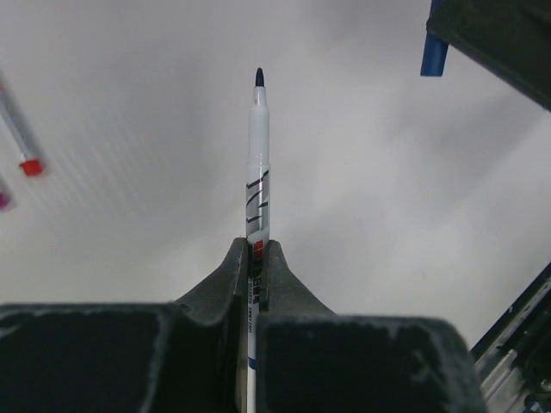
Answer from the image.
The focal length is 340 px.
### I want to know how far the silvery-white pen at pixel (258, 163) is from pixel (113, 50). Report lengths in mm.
157 millimeters

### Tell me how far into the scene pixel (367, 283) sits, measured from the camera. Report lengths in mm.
281 millimeters

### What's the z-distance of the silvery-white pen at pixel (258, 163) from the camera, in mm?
131 millimeters

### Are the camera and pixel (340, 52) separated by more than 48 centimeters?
No

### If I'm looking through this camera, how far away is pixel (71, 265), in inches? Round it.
8 inches

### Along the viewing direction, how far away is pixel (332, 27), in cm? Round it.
28 centimeters

